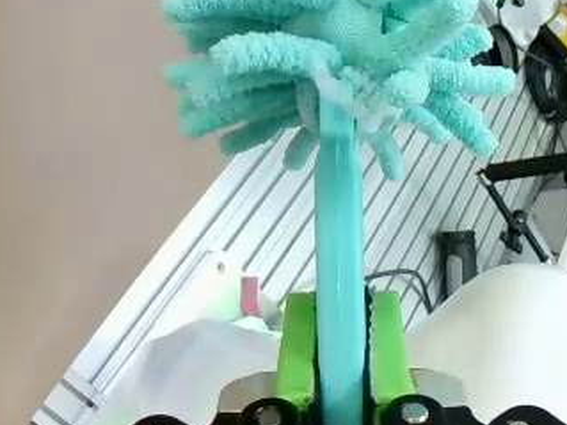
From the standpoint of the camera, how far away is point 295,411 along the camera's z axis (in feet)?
0.359

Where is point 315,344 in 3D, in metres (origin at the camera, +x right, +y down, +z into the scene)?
(0.006, 0.027, 0.127)

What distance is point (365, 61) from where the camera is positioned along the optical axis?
11.7cm

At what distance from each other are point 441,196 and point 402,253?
13.2 centimetres

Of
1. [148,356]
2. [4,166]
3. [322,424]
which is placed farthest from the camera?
[148,356]

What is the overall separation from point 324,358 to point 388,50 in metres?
0.060

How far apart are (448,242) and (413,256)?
7.5 centimetres

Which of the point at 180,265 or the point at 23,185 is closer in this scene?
the point at 23,185

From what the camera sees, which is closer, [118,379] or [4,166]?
[4,166]

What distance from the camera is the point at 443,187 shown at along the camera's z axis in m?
0.910

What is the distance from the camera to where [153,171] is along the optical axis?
0.448 metres

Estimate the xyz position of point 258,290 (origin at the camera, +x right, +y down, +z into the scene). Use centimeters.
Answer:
(-2.7, 8.2, 67.1)

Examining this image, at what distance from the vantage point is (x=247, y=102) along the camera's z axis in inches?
5.08

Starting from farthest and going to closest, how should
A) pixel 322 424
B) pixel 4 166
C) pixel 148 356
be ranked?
pixel 148 356 → pixel 4 166 → pixel 322 424

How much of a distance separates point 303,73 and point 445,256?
0.815 metres

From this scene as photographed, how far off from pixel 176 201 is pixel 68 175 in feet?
0.277

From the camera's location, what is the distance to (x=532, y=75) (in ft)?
3.728

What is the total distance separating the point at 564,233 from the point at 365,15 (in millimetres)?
1053

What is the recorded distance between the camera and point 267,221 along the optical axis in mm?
699

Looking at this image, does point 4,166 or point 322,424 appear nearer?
point 322,424

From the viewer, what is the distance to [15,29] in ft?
1.283

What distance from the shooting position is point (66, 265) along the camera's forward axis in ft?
1.327

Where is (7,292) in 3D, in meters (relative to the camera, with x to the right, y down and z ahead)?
(-0.174, 0.051, 0.378)
